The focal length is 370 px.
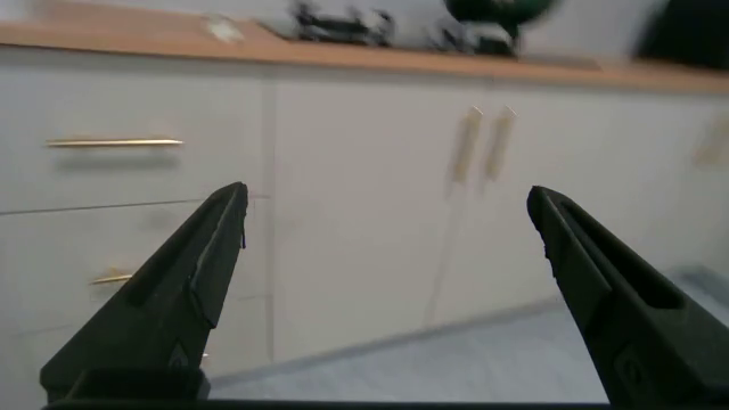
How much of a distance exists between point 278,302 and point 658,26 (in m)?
1.741

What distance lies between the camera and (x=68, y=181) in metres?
0.547

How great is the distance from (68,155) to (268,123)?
0.286m

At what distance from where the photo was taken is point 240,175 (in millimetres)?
656

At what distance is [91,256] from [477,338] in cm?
98.8

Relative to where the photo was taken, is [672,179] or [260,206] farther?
[672,179]

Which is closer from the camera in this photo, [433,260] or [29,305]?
[29,305]

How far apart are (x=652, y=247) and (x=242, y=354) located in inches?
56.73

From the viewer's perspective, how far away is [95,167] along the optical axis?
21.78 inches

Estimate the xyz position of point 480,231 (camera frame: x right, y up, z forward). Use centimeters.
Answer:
(30.7, -8.0, 97.5)

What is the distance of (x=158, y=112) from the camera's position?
0.551 meters

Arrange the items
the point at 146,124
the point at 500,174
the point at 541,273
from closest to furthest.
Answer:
the point at 146,124 → the point at 500,174 → the point at 541,273

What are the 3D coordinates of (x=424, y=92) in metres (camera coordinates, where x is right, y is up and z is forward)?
(0.116, 0.204, 0.705)

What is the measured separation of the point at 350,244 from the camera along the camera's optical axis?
0.843 meters

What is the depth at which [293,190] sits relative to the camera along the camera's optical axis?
2.357 feet

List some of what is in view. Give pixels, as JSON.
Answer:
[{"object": "dark pot", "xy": [494, 9]}]

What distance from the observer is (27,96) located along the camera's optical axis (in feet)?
1.569

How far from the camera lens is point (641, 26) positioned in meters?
1.493
